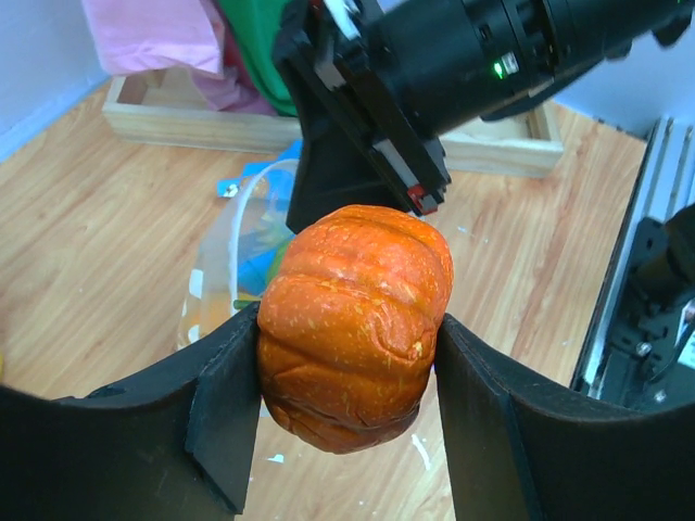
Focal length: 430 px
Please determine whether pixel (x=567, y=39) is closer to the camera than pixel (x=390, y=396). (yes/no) no
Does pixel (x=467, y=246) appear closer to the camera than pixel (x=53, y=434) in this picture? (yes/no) no
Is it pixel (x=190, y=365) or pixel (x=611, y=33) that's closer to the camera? pixel (x=190, y=365)
